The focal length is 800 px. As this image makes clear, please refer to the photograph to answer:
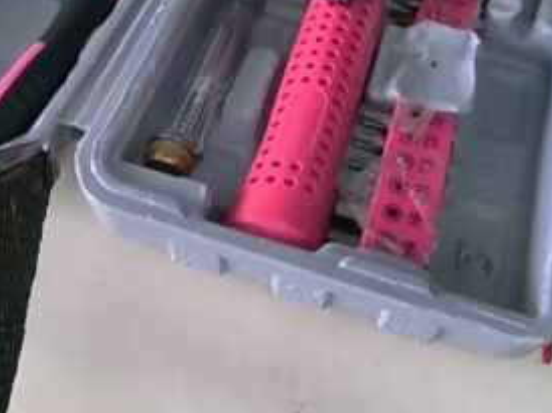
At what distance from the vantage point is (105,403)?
177mm

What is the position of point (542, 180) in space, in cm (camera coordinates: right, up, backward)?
(6.9, 0.7, -20.8)

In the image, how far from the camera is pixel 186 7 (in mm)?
216

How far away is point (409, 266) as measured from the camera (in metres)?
0.18

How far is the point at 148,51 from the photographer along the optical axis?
205 millimetres

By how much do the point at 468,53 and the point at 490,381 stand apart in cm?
8.7

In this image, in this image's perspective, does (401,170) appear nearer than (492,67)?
Yes

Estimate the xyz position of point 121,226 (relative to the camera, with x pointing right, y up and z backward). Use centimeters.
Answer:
(-3.6, -0.4, -18.8)

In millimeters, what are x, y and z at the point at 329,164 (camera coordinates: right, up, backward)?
(13, 11, -197)

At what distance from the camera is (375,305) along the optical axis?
18.0cm

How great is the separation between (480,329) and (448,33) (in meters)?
0.09

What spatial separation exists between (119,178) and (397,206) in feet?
0.22

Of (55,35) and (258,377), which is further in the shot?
(55,35)

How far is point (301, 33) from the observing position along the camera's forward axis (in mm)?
219

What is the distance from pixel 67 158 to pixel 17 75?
2.5 cm

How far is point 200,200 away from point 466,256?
0.224 ft

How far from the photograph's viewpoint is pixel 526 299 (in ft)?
0.62

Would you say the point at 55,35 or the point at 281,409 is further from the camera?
the point at 55,35

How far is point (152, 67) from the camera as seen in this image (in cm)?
20.3

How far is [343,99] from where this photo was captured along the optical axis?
0.679ft

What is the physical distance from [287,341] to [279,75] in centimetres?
7.5
